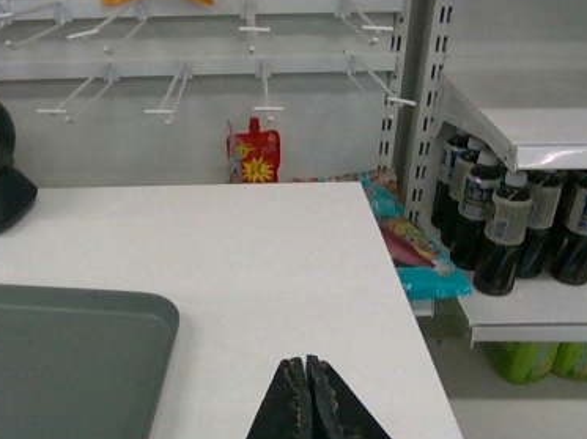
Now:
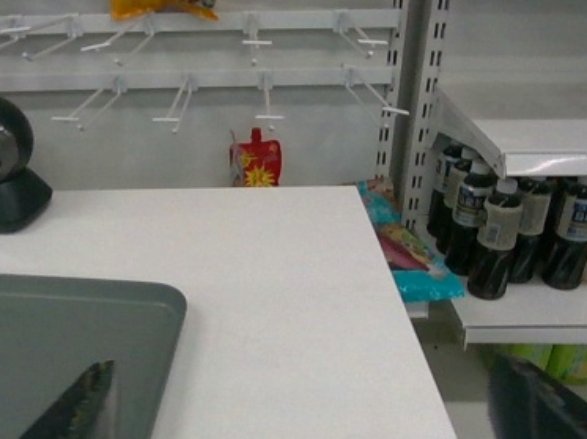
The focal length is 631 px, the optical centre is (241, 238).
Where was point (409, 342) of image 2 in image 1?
[420, 357]
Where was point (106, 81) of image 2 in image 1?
[97, 69]
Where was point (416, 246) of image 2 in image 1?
[420, 241]
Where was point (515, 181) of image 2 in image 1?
[525, 174]
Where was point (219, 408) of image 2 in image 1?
[215, 435]
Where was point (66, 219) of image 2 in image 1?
[53, 220]
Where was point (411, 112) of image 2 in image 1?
[416, 101]
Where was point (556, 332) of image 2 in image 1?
[564, 330]
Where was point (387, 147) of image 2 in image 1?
[390, 136]
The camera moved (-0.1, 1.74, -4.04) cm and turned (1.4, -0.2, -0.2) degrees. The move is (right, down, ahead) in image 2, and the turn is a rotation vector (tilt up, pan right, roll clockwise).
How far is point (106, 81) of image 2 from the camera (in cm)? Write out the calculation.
Match in image 1: (97, 69)
Lens distortion: small
Corrected for the turn = (97, 69) rotated by (-1.4, 0.2, 0.2) degrees = (101, 85)
Shift in x = 101 - 106 = -5 px, too small to triangulate
Estimated depth ≈ 110.1 cm
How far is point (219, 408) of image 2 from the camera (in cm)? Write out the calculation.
Match in image 1: (215, 435)
Lens distortion: small
Corrected for the turn = (215, 435) rotated by (-1.4, 0.2, 0.2) degrees = (216, 452)
Shift in y = 452 - 408 = 44 px
Pixels from centre = 452 - 238 = 214 px
Depth = (focal length * move down - pixels from centre * move ahead) / shift = (631 * 1.74 - 214 * (-4.04)) / 44 = (1097.94 - (-864.56)) / 44 = 1962.5 / 44 = 44.6 cm
